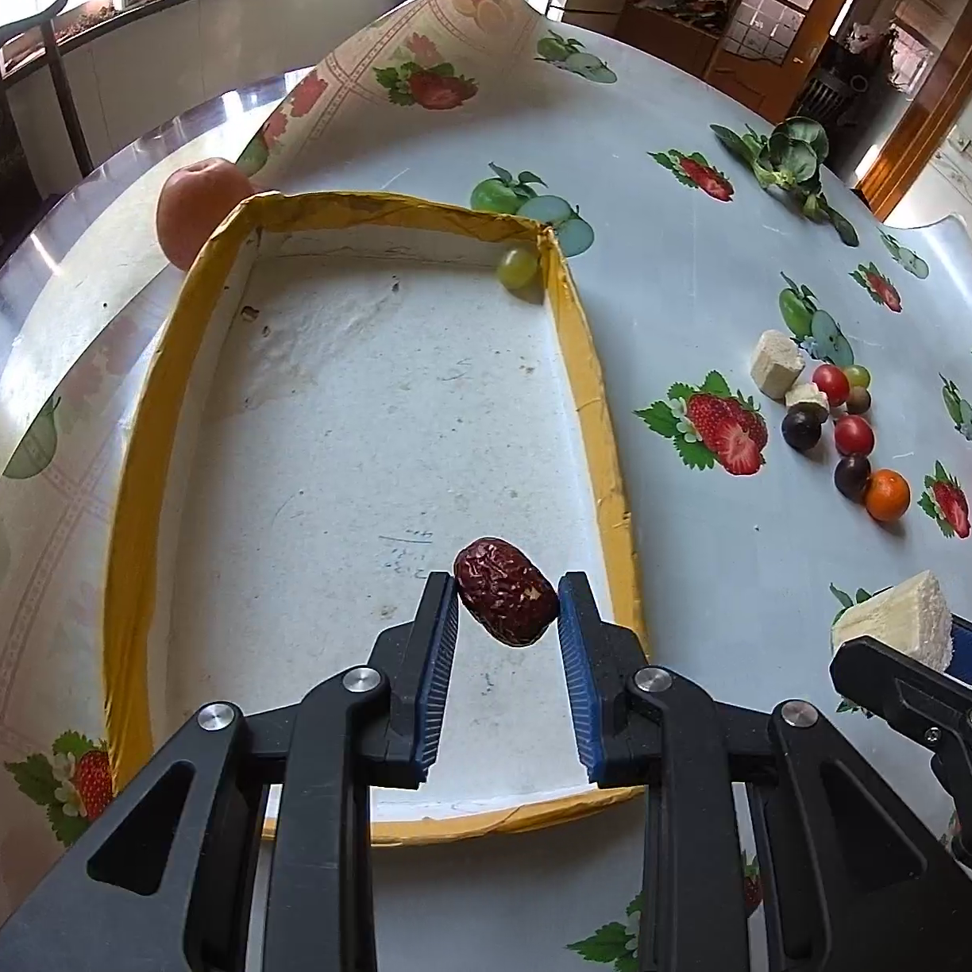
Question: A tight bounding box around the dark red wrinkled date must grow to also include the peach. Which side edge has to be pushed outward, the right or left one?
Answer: Left

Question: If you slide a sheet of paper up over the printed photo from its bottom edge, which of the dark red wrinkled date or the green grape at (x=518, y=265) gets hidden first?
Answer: The dark red wrinkled date

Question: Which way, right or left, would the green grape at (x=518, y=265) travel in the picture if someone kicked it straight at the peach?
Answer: Left

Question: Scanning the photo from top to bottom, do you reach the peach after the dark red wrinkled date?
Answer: No

